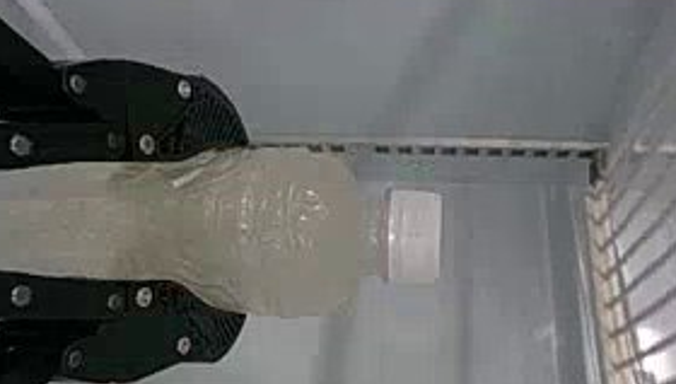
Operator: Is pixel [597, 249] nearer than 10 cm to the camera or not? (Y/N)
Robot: N
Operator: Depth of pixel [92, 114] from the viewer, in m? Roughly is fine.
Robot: About 0.14 m
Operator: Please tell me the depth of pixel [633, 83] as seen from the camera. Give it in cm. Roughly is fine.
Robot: About 25 cm
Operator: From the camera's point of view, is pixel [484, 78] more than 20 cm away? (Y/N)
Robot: Y
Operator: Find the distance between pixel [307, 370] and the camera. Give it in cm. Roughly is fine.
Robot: About 31 cm
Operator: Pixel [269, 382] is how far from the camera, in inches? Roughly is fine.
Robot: About 12 in
